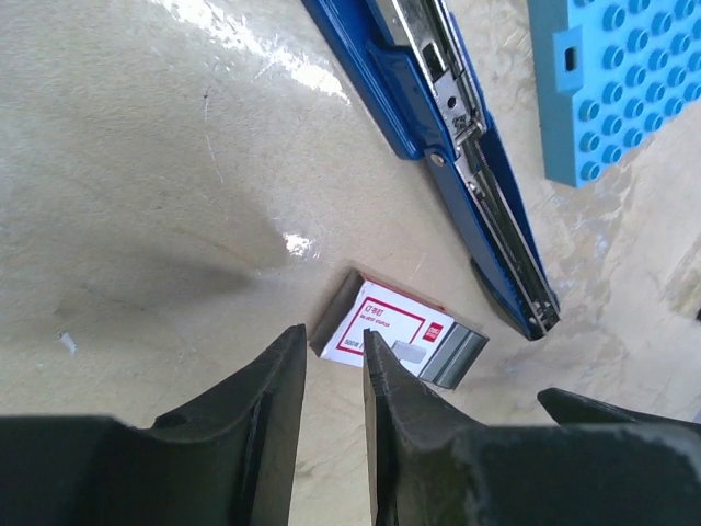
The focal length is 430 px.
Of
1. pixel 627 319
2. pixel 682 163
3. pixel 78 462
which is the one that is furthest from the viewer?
pixel 627 319

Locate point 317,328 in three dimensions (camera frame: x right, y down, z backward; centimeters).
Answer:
(-1.8, 2.7, -19.0)

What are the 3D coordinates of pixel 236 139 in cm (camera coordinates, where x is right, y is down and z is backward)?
(-4.0, -4.1, -13.8)

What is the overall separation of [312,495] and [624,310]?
284 mm

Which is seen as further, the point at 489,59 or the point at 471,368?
the point at 471,368

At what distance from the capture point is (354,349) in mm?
190

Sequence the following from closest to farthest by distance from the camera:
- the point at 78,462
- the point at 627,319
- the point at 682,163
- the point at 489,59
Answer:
the point at 78,462 < the point at 489,59 < the point at 682,163 < the point at 627,319

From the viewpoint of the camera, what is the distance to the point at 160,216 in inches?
5.38

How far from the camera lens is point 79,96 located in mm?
113

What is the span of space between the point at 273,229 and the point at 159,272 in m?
0.042

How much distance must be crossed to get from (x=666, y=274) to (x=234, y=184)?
0.376 meters

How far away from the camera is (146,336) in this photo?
0.151 meters

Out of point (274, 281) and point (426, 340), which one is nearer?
point (274, 281)

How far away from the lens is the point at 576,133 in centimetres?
19.3

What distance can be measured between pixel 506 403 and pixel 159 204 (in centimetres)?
27.5

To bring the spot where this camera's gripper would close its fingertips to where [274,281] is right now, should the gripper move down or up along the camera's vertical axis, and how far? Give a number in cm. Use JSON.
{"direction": "up", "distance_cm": 1.9}

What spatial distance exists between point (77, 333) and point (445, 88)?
0.475ft

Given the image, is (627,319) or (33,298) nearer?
(33,298)

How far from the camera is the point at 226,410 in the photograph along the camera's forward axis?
0.078 metres

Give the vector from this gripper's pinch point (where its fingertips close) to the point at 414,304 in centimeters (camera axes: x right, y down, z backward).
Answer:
(3.5, -0.7, -5.0)

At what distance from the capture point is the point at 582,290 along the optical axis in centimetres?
29.8

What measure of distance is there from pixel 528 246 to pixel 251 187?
0.427 ft

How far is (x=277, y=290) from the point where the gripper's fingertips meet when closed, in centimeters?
3.6

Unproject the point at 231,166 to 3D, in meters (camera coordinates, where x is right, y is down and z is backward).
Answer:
(-0.042, -0.033, -0.141)

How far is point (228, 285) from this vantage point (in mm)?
159

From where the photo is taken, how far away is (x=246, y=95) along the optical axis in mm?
134

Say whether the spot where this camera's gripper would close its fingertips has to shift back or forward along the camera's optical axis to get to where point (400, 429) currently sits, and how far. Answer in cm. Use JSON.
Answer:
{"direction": "back", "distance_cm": 8.1}
